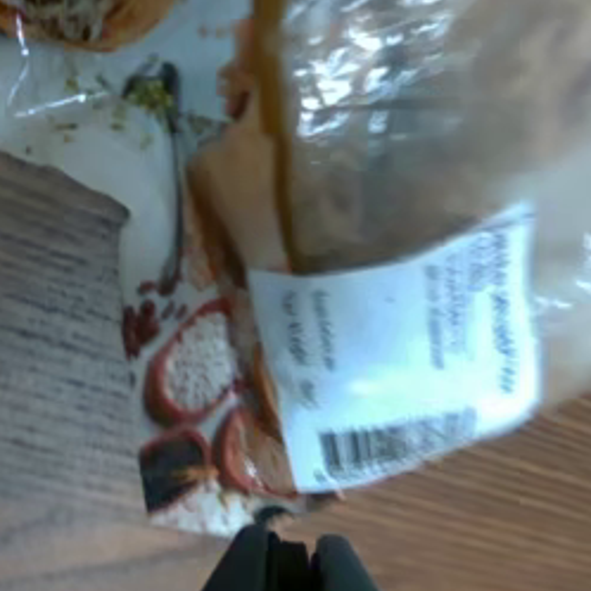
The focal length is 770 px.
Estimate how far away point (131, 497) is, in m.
0.152
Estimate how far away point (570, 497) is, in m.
0.183
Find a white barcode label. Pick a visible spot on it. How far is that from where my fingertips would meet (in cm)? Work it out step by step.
Where the fingertips would meet: at (287, 569), depth ≈ 9.5 cm
White barcode label: at (399, 342), depth ≈ 10.6 cm
Forward = object depth − fingertip depth = 10.6 − 9.5 = 1.1 cm
Right of the fingertips ≈ 1.5 cm
Down from the fingertips ≈ -2.7 cm
Total distance = √(forward² + right² + down²) = √(1.1² + 1.5² + (-2.7)²) = 3.3 cm
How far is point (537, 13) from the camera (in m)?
0.111
